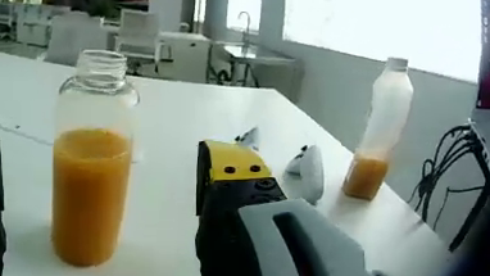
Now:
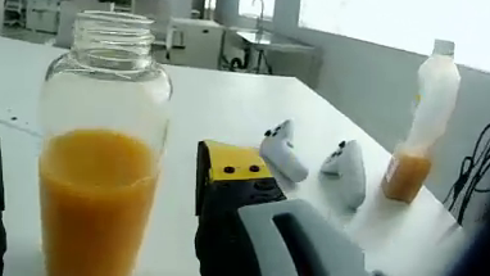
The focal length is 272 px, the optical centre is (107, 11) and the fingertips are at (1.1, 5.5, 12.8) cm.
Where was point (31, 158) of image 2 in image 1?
[37, 164]
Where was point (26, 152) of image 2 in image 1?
[29, 159]
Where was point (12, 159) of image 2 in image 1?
[12, 166]
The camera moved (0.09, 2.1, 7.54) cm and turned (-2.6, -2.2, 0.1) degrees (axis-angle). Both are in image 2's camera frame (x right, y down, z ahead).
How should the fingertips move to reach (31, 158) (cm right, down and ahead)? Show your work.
Match in image 1: (37, 164)
Lens distortion: too large to triangulate
Depth by eye ~ 31.0 cm
Right of the camera ~ -9.9 cm
Down from the camera ~ 19.2 cm
Offset = (right, down, depth) - fingertips = (-9.9, 19.2, 31.0) - (1.1, 5.5, 12.8) = (-11.0, 13.7, 18.2) cm
Between the fingers? no
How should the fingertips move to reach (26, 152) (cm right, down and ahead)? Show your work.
Match in image 1: (29, 159)
Lens distortion: significant, but it mostly cancels in the depth
With the camera's turn undone = (29, 159) rotated by (2.6, 2.2, -0.1) degrees = (42, 142)
Parallax in x = 42 - 26 = 16 px
Pixels from centre = 42 - 107 = -65 px
Depth = (focal length * move right - pixels from centre * move ahead) / parallax = (272 * 0.09 - (-65) * 7.54) / 16 = (24.48 - (-490.1)) / 16 = 514.58 / 16 = 32.2 cm
Right of the camera ~ -10.9 cm
Down from the camera ~ 19.0 cm
Offset = (right, down, depth) - fingertips = (-10.9, 19.0, 32.2) - (1.1, 5.5, 12.8) = (-12.0, 13.5, 19.4) cm
Between the fingers? no
